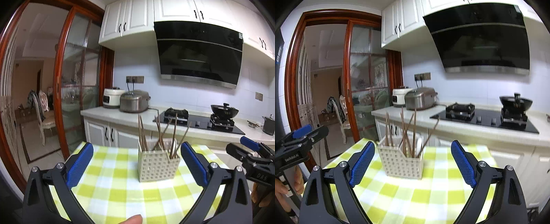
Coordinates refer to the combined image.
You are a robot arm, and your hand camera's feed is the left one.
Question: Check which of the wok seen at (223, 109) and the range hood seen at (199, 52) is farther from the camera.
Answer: The range hood.

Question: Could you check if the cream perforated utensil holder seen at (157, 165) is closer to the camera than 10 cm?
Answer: No.

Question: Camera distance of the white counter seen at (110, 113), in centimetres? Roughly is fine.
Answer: 98 cm.

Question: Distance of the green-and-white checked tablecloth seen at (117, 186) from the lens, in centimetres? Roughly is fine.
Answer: 31 cm.

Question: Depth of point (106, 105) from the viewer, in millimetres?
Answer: 1211 mm.

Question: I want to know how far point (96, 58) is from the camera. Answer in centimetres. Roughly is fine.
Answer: 129 cm.

